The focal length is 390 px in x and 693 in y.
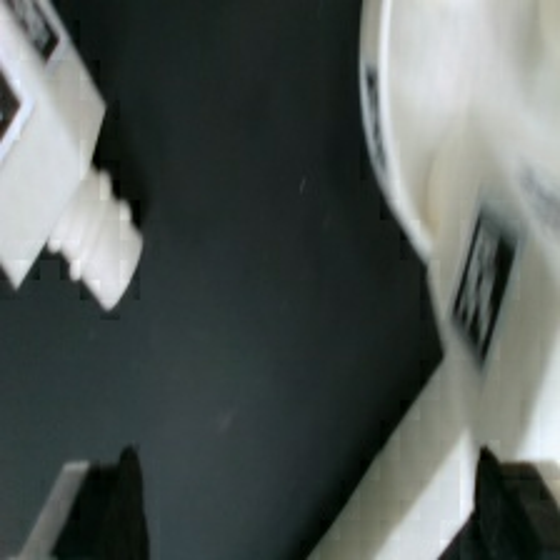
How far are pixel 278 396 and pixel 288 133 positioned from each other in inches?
2.74

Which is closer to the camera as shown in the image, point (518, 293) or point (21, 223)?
point (518, 293)

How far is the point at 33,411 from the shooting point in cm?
18.3

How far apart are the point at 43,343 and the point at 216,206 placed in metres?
0.085

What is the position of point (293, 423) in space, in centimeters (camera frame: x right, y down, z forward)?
(0.5, 4.0, 19.0)

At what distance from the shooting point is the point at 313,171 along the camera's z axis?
16.8cm

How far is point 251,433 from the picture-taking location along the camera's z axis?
19.0 cm

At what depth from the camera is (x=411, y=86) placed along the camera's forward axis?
0.154 metres

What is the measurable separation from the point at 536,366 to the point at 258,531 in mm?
145

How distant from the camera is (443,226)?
0.464 ft

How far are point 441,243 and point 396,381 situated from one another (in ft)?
0.196

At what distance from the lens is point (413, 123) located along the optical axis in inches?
6.17

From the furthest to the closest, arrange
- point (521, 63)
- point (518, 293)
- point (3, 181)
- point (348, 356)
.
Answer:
point (348, 356), point (521, 63), point (3, 181), point (518, 293)

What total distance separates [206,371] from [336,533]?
78mm

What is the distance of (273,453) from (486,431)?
11.0 cm

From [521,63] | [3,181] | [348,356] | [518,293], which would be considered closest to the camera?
[518,293]

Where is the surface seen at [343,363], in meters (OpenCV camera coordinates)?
(0.028, 0.023, 0.186)

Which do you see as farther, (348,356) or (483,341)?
(348,356)

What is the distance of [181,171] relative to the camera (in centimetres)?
16.5

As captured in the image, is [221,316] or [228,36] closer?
[228,36]

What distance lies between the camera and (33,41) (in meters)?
0.126

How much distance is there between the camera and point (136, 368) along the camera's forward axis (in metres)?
0.181

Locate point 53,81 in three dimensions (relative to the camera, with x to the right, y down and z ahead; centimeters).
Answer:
(-7.4, -3.5, 12.8)
